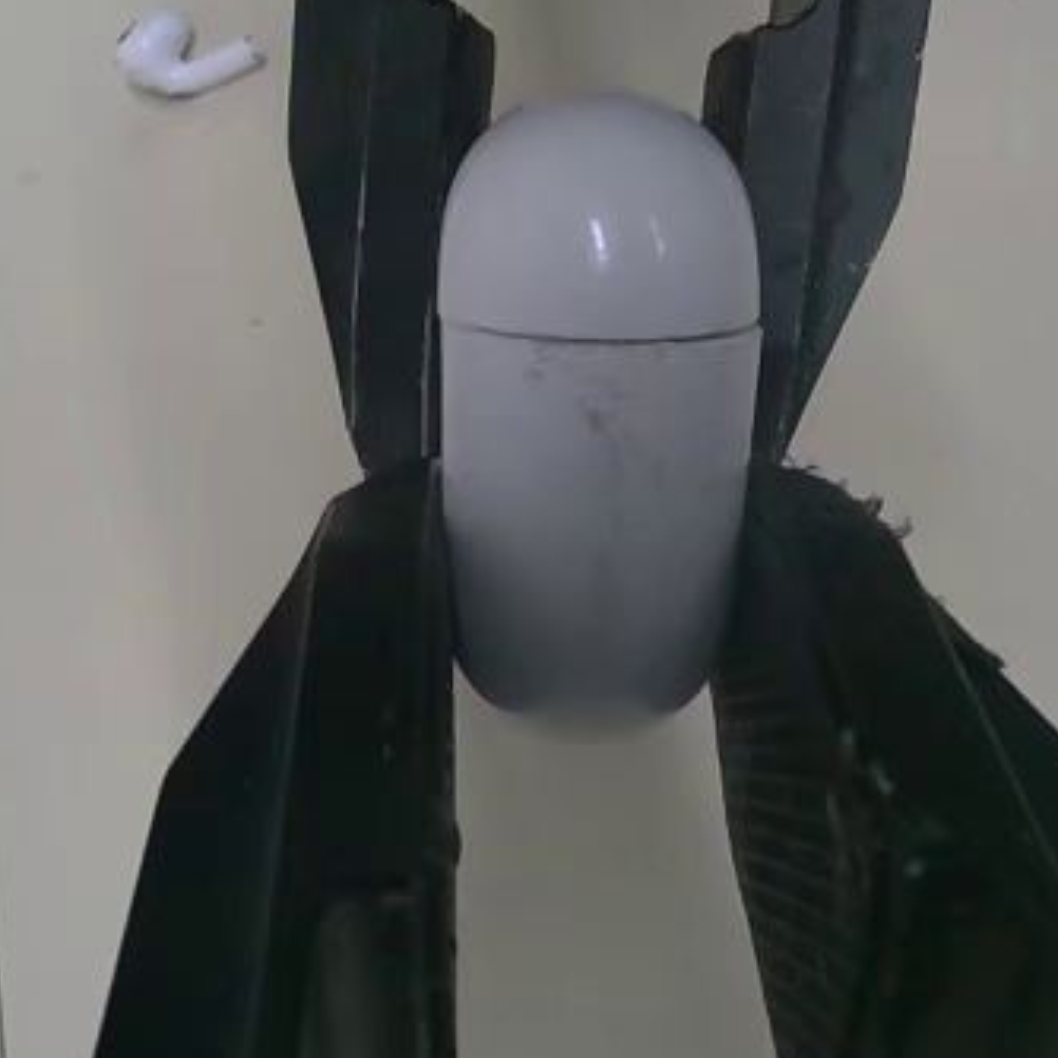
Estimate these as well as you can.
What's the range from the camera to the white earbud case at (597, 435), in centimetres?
7.6 centimetres.
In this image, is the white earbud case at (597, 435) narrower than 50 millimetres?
Yep.
